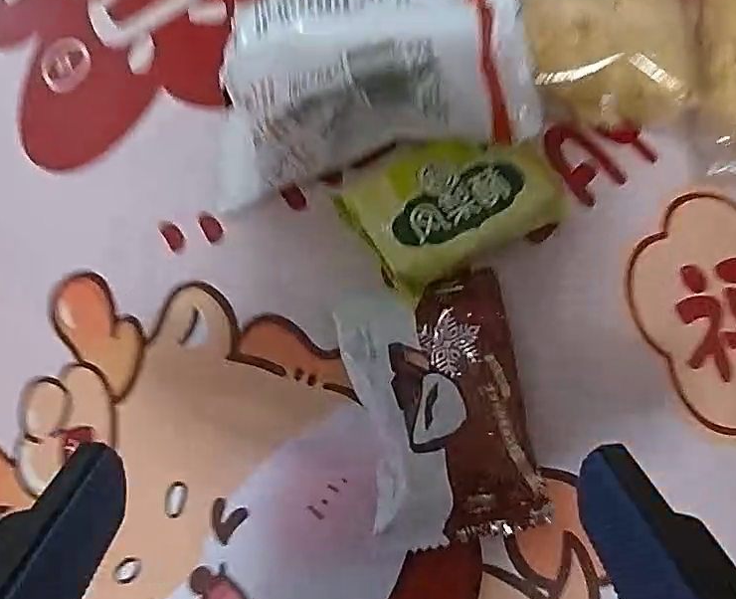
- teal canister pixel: Not in frame
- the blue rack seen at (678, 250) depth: Blue rack not found
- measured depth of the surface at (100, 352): 202 millimeters
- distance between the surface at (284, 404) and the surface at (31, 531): 115 millimeters
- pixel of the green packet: (454, 209)
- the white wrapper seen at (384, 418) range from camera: 173 millimeters
